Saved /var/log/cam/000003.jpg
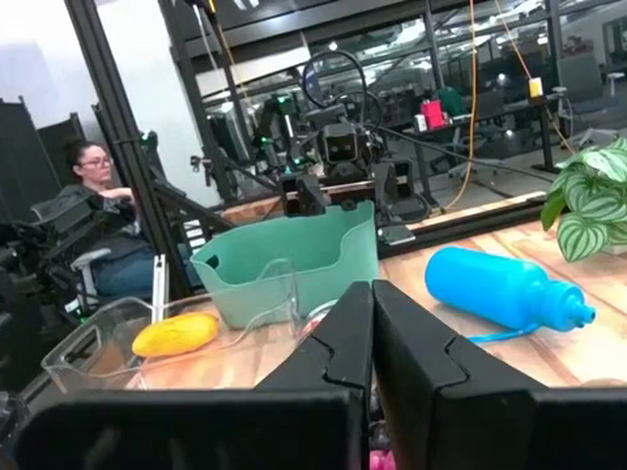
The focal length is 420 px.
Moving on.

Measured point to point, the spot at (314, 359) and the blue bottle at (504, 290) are 408 millimetres apart.
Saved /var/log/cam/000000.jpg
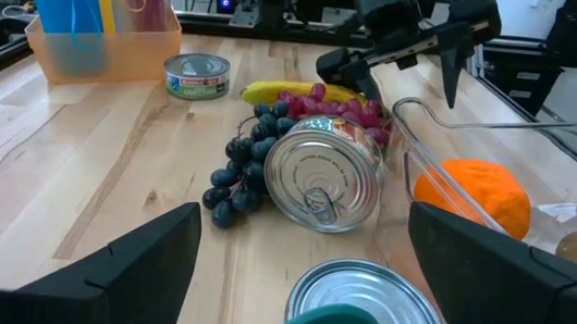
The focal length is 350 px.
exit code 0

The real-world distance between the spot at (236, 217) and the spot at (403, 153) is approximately 195 millimetres.
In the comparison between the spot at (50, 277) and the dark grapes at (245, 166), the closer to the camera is the spot at (50, 277).
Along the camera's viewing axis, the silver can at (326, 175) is 250 millimetres out.
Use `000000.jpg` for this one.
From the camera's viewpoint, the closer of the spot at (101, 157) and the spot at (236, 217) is the spot at (236, 217).
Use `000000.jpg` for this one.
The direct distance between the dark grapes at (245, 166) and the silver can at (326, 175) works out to 71 millimetres.
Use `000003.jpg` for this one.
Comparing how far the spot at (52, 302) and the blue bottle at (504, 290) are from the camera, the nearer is the blue bottle at (504, 290).
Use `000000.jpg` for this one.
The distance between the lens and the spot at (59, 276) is 61 millimetres.
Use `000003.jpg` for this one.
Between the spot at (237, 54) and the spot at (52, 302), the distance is 3429 millimetres.
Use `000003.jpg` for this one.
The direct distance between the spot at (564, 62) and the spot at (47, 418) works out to 4764 millimetres.
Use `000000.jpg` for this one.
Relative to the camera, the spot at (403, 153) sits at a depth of 376 millimetres.
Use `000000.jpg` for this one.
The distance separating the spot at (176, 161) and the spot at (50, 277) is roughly 284 millimetres.
